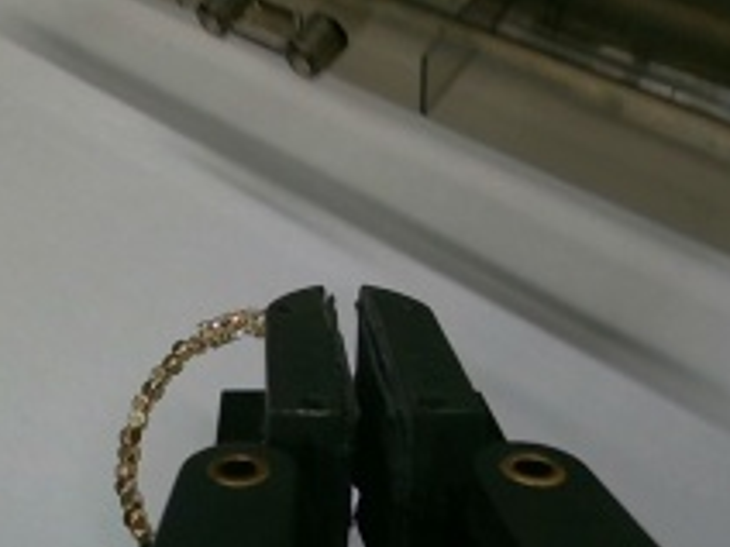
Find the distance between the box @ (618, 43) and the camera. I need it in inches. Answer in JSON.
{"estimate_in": 9}
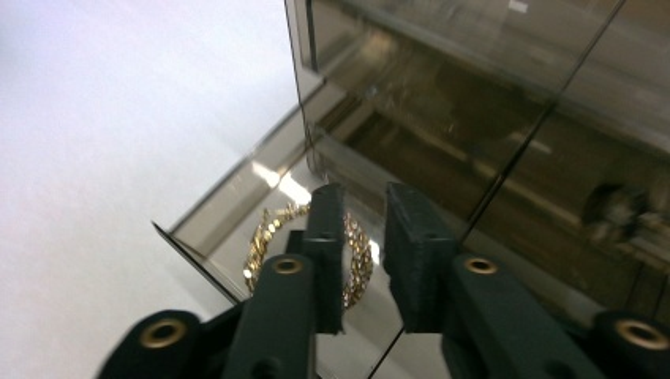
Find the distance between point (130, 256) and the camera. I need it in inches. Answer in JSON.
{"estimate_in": 7}
